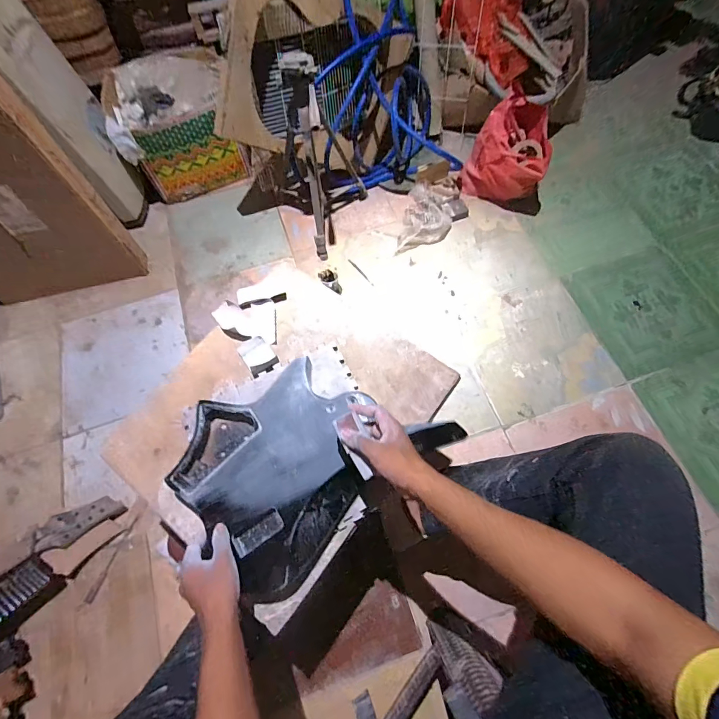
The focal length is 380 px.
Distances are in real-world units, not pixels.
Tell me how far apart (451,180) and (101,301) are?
1264mm

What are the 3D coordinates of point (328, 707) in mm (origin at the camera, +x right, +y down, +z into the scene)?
(-68, 758, 839)

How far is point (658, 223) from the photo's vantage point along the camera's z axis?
127.8 cm

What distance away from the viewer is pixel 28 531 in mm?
939

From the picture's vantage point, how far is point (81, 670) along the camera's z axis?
86.9cm

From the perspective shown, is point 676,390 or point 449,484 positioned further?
point 676,390

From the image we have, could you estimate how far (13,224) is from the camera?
1044mm

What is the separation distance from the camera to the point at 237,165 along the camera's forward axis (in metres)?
1.406

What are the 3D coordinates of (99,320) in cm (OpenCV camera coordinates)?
(-83.8, -12.6, 124.2)

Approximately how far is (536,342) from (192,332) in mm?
1064

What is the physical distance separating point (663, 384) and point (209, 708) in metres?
1.271

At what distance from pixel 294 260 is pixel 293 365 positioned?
0.773 metres

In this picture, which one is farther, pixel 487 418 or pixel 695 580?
pixel 487 418

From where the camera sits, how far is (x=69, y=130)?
1063 mm

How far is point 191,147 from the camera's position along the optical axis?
4.144 feet

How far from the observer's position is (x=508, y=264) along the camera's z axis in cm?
127.2

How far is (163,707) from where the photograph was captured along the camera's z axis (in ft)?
1.533

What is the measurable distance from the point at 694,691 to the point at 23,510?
134.0 cm

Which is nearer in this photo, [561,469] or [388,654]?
[561,469]

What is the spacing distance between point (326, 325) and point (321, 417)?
0.207 m

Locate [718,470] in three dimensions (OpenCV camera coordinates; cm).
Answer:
(92.6, 28.7, 99.2)

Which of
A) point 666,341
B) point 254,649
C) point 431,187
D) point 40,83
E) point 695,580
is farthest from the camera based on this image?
point 431,187

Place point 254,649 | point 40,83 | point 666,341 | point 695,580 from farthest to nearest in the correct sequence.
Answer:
point 666,341
point 40,83
point 254,649
point 695,580
